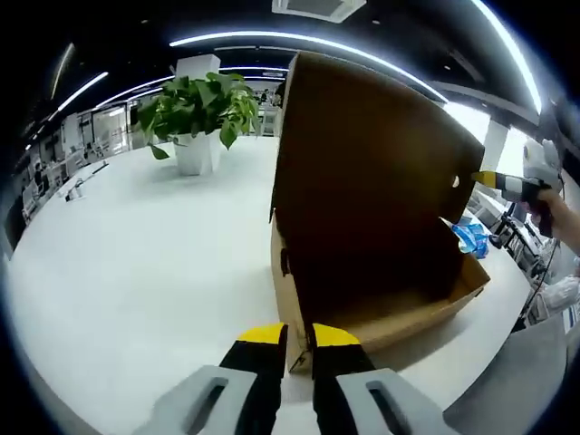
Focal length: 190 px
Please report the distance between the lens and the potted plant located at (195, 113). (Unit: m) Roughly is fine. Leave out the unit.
0.32
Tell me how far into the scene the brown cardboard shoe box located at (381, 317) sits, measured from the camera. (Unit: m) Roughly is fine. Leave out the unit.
0.22
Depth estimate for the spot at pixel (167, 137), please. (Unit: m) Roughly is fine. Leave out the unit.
0.35
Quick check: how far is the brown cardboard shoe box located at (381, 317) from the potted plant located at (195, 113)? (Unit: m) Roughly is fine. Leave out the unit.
0.52
